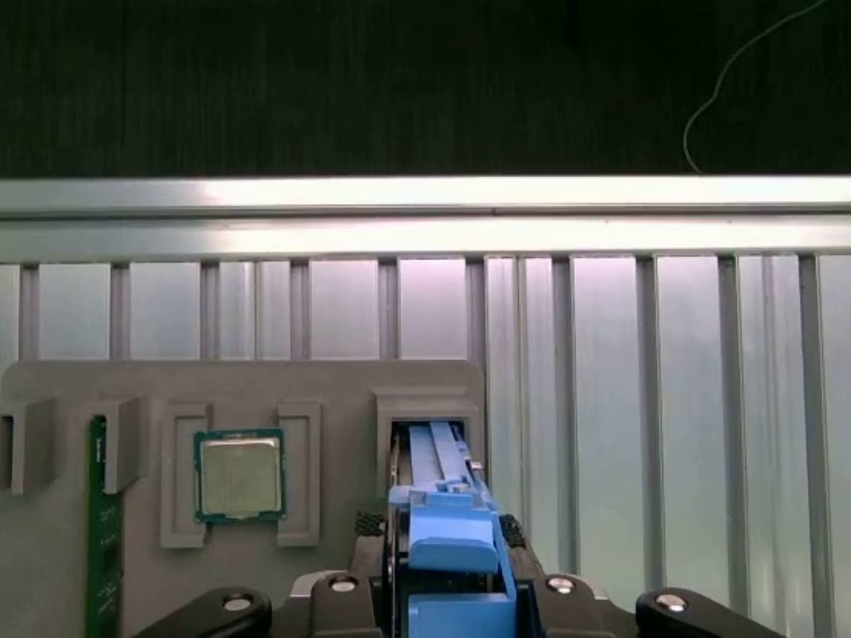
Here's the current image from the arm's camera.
> How wide should I open the fingers to get around the processor chip at [238, 477]? Roughly is fine.
4 cm.
> In this picture, how far from the camera is the green memory stick at [105, 548]? Roughly is fine.
24 cm.
> How far from the camera would you say the processor chip at [238, 477] is? Roughly is fine.
25 cm.
